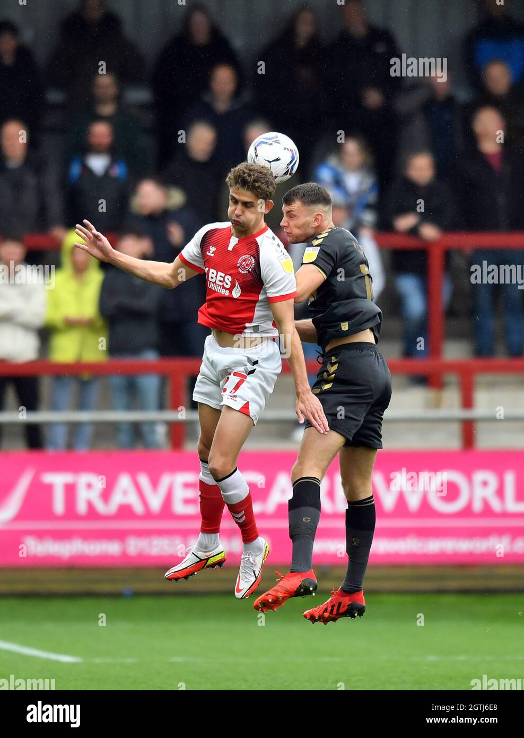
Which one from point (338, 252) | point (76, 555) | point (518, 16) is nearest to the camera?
point (338, 252)

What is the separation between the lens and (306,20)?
12.5 metres

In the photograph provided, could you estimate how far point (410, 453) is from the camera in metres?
10.8

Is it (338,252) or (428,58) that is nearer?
(338,252)

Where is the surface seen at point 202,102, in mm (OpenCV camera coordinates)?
(-566, -2552, 12297)

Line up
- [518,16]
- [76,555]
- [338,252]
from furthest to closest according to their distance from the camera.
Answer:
1. [518,16]
2. [76,555]
3. [338,252]

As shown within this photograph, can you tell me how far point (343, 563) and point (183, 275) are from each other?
16.6 feet

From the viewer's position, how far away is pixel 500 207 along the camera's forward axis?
1228 cm

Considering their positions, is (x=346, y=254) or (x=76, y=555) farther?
(x=76, y=555)

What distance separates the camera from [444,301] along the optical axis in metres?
12.0

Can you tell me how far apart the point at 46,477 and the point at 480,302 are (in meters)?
4.27

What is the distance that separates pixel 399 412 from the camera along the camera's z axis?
1084 centimetres

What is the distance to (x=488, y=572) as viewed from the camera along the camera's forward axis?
10.9 m

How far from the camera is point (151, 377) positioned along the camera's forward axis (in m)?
10.8

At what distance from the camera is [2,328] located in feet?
35.5

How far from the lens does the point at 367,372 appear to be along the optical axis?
20.5 feet

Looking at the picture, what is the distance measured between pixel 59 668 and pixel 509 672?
10.5 ft

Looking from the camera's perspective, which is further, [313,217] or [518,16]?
[518,16]

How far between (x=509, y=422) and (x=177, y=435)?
9.57 feet

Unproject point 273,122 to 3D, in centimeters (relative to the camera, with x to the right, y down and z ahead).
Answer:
(12, -243, 1267)

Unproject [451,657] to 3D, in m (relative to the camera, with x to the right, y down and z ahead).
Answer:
(1.43, 2.18, 9.70)

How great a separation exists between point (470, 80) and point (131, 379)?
5.37m

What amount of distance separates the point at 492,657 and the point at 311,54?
6019mm
